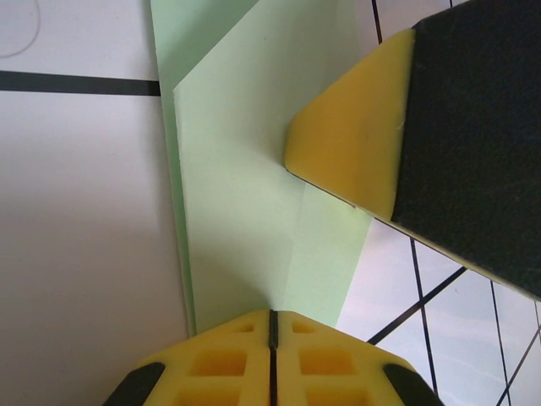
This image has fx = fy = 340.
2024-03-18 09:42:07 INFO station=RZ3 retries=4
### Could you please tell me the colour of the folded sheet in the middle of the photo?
The folded sheet is pale green.

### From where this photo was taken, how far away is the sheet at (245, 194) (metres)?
0.097 metres

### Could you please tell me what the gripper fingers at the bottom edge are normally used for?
Gripper fingers are normally used for grasping and holding objects.

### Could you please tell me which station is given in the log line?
Station RZ3

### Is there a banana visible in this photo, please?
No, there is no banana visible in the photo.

